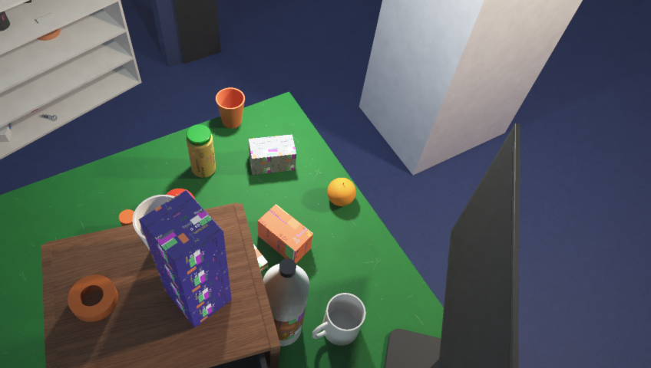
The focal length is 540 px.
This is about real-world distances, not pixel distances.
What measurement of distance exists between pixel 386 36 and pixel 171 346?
1.82m

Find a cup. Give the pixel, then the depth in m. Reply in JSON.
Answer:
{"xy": [230, 101], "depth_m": 1.493}

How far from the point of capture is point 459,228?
3.697 feet

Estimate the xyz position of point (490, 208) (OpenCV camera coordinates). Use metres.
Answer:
(0.282, 0.041, 0.926)

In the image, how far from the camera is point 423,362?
1.18 m

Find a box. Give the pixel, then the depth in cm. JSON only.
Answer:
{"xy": [285, 234], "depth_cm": 125.1}

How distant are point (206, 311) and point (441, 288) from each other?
1.63 meters

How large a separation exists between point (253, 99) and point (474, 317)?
2054mm

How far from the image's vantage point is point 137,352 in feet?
2.48

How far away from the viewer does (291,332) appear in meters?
1.12

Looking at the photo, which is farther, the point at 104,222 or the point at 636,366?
the point at 636,366

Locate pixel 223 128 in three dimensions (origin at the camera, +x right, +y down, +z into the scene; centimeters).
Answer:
(-28.3, -15.4, 149.9)

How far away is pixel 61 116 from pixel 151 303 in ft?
6.75

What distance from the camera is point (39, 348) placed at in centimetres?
112.9

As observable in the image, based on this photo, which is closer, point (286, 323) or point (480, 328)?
point (480, 328)

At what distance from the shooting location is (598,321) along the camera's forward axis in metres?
2.24

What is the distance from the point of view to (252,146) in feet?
4.54

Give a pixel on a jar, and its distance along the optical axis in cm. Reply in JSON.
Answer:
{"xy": [201, 150], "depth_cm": 130.3}

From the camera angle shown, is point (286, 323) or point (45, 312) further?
point (286, 323)

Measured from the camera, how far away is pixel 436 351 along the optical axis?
1.20 m
